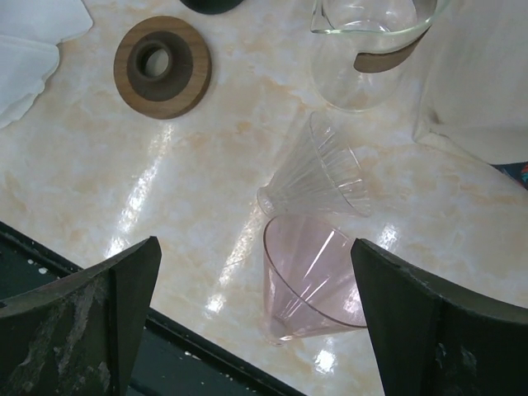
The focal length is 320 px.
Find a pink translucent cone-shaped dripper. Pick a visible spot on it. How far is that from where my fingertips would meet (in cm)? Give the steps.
Where the fingertips would meet: pixel (255, 244), depth ~ 14.9 cm
Pink translucent cone-shaped dripper: pixel (310, 288), depth ~ 31.1 cm
Forward = object depth - fingertip depth = 31.1 - 14.9 = 16.2 cm
Right of the fingertips ~ 4.9 cm
Down from the fingertips ~ 6.4 cm
Total distance = sqrt(forward**2 + right**2 + down**2) = sqrt(16.2**2 + 4.9**2 + 6.4**2) = 18.1 cm
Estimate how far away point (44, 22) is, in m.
0.344
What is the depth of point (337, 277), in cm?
30.7
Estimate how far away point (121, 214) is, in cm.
33.9
